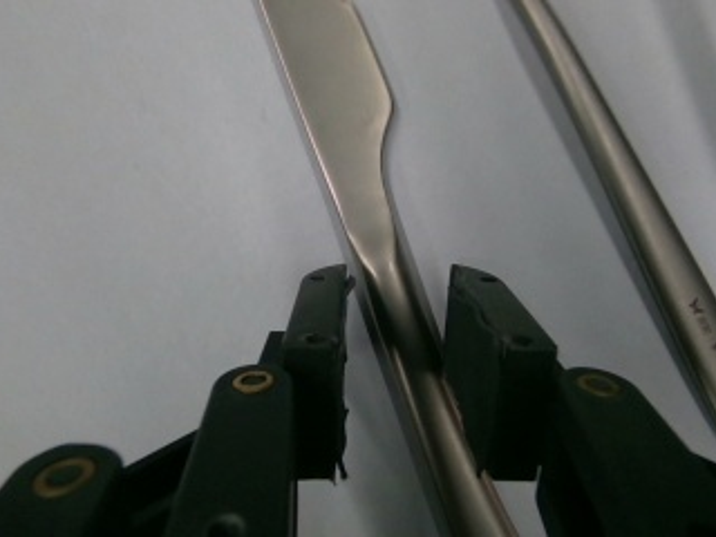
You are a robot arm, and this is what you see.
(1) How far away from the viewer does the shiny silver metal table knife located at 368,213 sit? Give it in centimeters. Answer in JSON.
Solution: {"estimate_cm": 12.2}
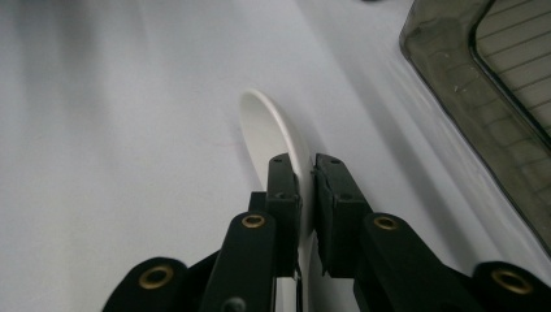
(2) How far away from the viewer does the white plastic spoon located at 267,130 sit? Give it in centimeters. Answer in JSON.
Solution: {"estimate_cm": 11.7}
